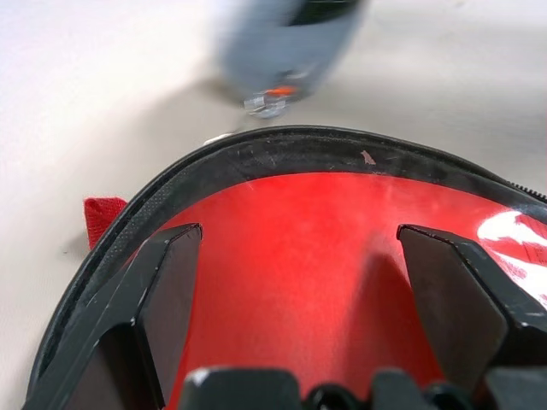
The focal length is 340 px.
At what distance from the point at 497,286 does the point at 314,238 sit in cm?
6.0

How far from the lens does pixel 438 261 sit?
82mm

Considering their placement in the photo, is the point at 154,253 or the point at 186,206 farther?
the point at 186,206

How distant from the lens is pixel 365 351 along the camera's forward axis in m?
0.096

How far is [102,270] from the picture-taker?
10.0cm

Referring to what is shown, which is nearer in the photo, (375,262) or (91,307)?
(91,307)

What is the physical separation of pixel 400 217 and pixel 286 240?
0.046 m

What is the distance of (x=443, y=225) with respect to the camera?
0.124m

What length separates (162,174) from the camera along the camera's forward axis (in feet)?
0.434

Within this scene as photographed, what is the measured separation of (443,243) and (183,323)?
66mm

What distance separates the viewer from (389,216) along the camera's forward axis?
0.128m

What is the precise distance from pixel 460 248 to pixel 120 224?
0.317 feet

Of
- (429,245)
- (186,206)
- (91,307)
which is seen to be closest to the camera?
(91,307)

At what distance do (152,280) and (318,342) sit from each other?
0.174 feet

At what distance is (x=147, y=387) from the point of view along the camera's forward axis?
0.207ft

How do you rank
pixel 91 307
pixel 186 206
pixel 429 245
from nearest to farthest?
pixel 91 307
pixel 429 245
pixel 186 206

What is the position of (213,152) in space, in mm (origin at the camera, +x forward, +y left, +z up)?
(142, 25, 23)

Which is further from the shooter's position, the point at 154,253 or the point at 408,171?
the point at 408,171

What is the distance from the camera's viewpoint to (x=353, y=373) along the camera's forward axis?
0.093 meters

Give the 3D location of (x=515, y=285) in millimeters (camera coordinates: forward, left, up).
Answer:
(66, -48, -16)

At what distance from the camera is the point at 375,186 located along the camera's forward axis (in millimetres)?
138

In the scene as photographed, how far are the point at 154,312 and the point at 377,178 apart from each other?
10.6cm

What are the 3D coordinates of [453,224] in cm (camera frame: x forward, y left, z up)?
(12.4, -6.6, -0.7)
